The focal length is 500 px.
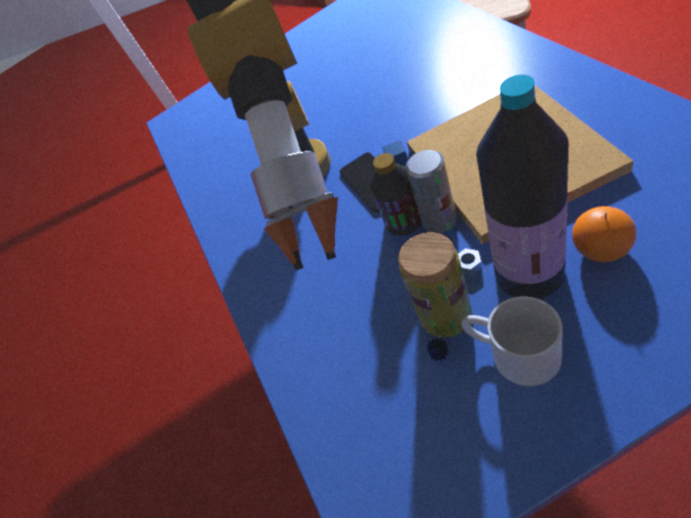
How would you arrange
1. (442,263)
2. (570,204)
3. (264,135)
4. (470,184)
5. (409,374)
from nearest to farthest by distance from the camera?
(264,135), (442,263), (409,374), (570,204), (470,184)

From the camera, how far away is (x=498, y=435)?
1.978 ft

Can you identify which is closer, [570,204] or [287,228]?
[287,228]

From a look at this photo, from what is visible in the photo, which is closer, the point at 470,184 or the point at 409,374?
the point at 409,374

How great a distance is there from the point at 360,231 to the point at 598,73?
19.22 inches

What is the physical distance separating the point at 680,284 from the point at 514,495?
12.87 inches

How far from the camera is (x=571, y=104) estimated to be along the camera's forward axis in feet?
2.865

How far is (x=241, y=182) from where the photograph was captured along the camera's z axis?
1.034 m

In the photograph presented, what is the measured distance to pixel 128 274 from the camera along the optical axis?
2024mm

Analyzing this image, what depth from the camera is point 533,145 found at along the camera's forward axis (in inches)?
19.60

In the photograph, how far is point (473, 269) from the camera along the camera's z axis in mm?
731

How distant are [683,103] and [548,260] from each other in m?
0.397

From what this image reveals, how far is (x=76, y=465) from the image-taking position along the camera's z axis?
1558 mm

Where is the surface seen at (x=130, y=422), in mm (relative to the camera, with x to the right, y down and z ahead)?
(-704, 536, 1591)

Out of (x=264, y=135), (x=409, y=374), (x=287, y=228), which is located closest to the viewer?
(x=264, y=135)

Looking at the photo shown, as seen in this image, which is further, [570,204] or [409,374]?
[570,204]

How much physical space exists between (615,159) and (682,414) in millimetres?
358

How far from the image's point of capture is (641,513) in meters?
1.085

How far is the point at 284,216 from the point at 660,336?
1.500ft

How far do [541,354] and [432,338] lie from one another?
151 millimetres

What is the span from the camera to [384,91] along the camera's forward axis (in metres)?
1.058

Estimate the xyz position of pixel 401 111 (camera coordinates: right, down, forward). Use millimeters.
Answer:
(109, -291, 1003)

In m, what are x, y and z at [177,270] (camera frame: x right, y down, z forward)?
(-0.667, 0.047, 1.944)
